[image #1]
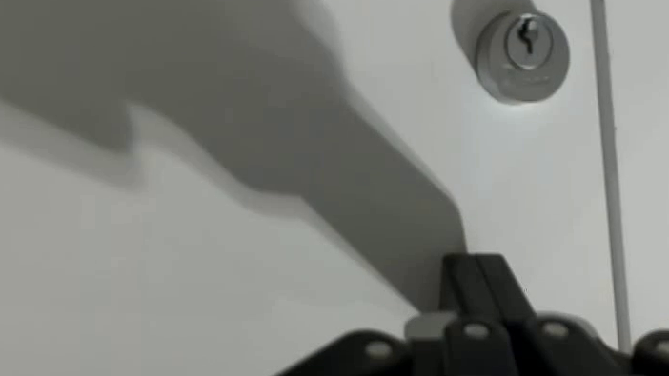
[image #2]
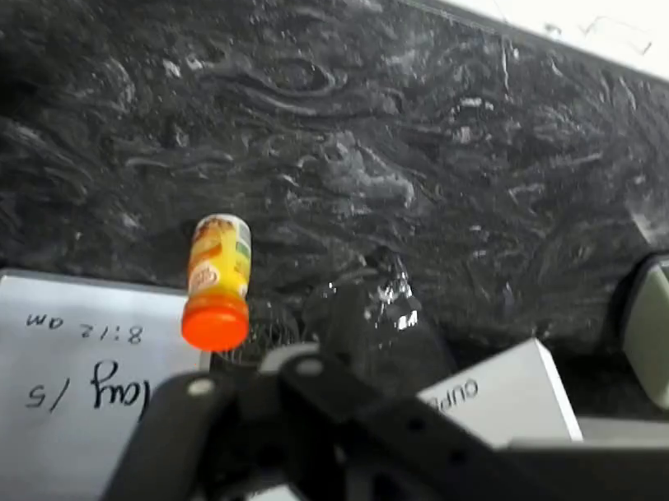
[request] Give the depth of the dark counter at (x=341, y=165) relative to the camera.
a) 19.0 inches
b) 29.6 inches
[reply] b
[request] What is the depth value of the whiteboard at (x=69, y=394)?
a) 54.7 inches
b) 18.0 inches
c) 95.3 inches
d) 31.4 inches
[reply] d
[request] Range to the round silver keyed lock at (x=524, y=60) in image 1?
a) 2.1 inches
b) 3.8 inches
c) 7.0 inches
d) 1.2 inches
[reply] c
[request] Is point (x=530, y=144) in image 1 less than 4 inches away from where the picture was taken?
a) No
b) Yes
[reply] a
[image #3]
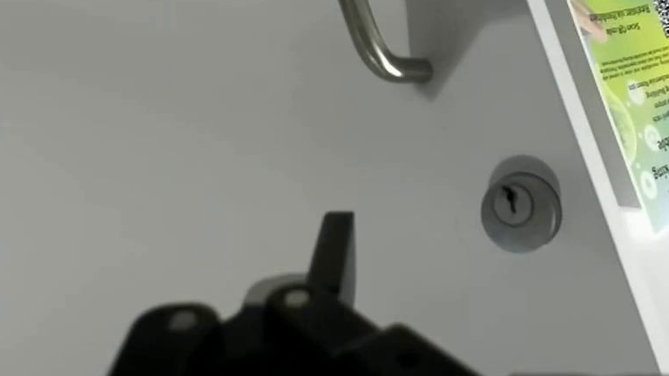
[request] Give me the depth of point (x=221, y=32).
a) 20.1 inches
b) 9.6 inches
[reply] b
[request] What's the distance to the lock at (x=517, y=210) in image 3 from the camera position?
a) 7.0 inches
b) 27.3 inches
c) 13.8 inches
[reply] a
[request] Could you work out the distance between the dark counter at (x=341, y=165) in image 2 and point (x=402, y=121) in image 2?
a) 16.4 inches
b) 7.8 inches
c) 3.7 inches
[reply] c
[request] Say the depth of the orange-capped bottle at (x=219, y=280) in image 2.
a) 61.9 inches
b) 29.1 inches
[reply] b
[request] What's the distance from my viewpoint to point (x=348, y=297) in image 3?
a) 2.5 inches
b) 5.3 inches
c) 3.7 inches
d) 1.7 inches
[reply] b
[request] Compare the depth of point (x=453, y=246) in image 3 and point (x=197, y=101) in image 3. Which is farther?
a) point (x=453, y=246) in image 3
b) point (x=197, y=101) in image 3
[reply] b
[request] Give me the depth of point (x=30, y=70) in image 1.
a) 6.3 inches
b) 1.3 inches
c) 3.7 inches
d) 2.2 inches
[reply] a
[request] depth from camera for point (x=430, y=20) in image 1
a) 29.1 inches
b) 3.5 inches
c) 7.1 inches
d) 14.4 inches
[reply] c
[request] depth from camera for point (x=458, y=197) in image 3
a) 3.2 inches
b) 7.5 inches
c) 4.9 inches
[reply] b
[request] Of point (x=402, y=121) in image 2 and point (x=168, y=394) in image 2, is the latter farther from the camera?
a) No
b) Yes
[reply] a
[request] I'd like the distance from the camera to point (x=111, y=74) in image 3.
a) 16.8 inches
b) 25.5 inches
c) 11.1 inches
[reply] c
